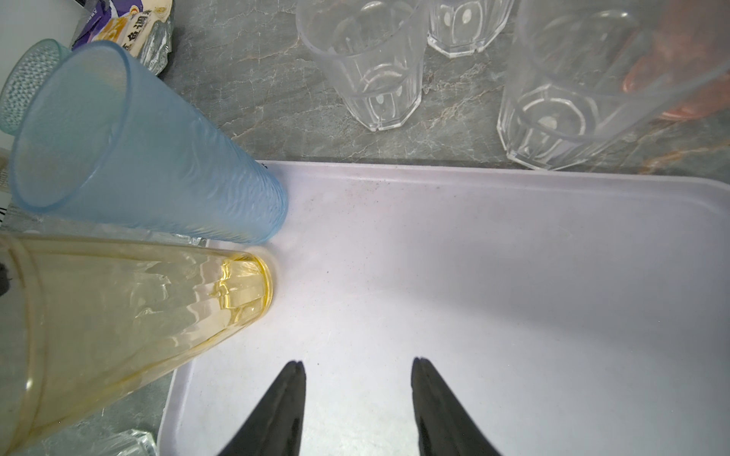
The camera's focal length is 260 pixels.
Input: Please report the distance between the lens and the tray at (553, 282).
Output: From the lens, the tray is about 0.17 m away.
Input: What is the distance between the camera and the tall ribbed blue tumbler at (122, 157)?
Output: The tall ribbed blue tumbler is at a depth of 0.11 m.
Input: In this camera frame, is the tall ribbed blue tumbler above or below where the gripper is pointing, i.e. should it move up or down?
Output: Pointing the TCP at the tall ribbed blue tumbler means moving it in the image up.
